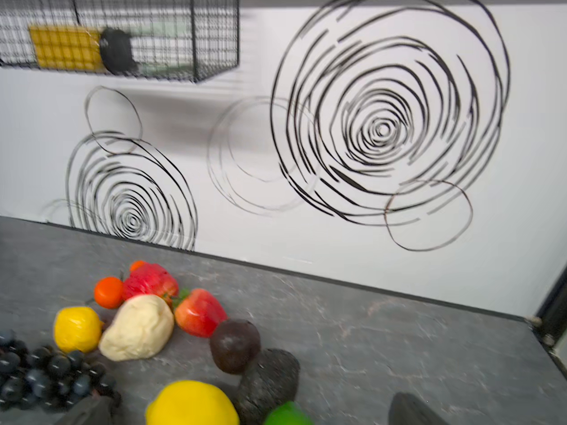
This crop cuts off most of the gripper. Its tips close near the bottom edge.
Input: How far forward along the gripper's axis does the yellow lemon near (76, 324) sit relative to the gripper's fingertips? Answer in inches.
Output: 8.6 inches.
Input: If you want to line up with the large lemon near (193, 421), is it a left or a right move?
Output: Left.
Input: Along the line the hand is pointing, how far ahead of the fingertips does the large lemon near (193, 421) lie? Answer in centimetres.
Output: 10.6 centimetres.
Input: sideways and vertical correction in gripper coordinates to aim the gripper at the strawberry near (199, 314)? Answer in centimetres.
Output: 6.7 centimetres left, then 17.3 centimetres down.
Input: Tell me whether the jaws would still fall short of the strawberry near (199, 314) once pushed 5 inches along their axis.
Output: Yes.
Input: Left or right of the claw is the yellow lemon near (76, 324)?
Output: Left.
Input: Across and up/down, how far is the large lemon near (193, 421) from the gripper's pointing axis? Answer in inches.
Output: 2.0 inches left, then 6.4 inches down.
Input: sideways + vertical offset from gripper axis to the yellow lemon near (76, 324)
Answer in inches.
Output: 8.3 inches left, then 6.3 inches down.
